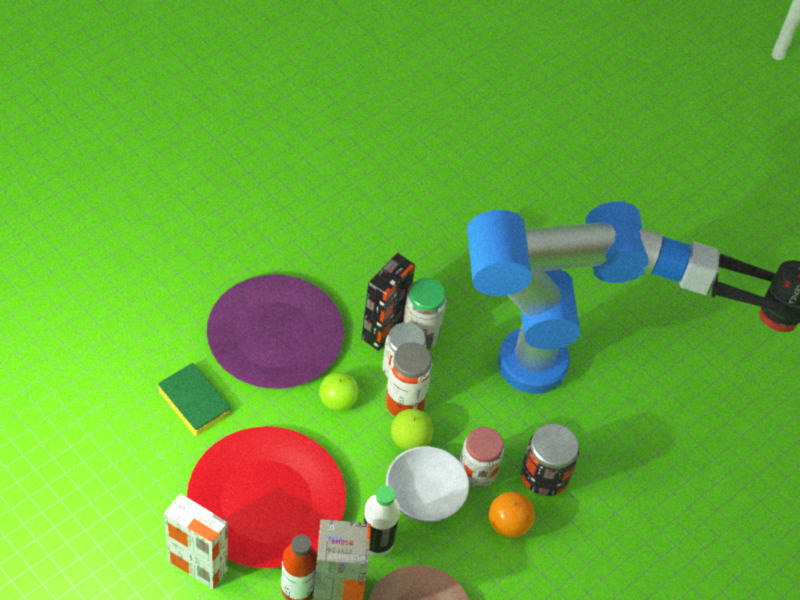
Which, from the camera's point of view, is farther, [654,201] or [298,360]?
[654,201]

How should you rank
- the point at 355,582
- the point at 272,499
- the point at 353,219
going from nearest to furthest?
the point at 355,582 → the point at 272,499 → the point at 353,219

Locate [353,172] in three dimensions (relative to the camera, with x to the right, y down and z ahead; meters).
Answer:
(-0.090, -0.248, 3.075)

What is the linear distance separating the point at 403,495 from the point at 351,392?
20.0cm

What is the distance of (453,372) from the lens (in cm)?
283.6

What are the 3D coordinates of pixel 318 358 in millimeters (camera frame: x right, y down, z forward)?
(-145, 104, 2814)

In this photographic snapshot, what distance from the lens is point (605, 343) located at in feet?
9.515

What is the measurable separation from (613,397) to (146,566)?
875 mm

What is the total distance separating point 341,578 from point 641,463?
62.0cm

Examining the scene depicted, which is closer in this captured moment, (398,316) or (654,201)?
(398,316)

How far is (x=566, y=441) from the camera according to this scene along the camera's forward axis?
8.683ft

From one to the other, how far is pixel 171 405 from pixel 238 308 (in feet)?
0.764

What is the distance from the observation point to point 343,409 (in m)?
2.744

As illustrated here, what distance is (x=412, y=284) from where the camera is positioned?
2765 millimetres

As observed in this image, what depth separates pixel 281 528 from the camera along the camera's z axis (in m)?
2.629

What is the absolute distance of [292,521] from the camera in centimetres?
263.8

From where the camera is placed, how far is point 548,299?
8.660 feet

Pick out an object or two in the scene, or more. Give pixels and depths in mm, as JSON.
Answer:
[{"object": "bowl", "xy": [428, 483], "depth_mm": 2700}, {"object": "plate", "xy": [268, 491], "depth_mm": 2665}]
